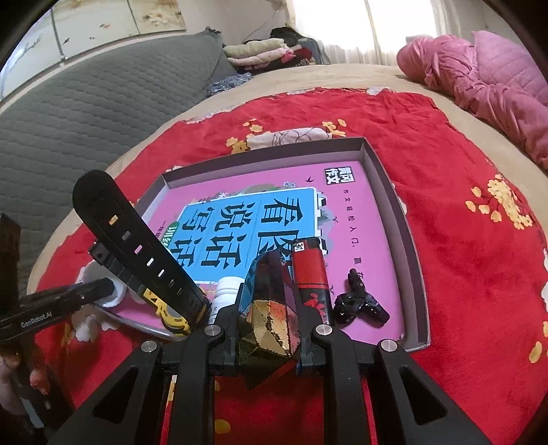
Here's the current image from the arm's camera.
[request] Depth reading at point (173, 286)? Give it in millimeters. Roughly is fine. Return JSON.
[reply] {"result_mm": 90}
[request] What's the camera-distance offset of point (404, 111) beyond point (173, 273)? Give it in millimeters. Roughly is fine. Return JSON.
[reply] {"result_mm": 229}
[request] How far is point (113, 95) away from point (173, 286)? Give it in millimeters. Roughly is fine. Return JSON.
[reply] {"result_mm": 1016}
[request] Compute the depth of point (314, 242) in camera coordinates. Give it in millimeters. Roughly is fine. Return JSON.
[reply] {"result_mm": 159}
[request] Of the two, point (113, 95) and point (411, 309), which is closest to the camera? Return JSON.
[reply] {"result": "point (411, 309)"}
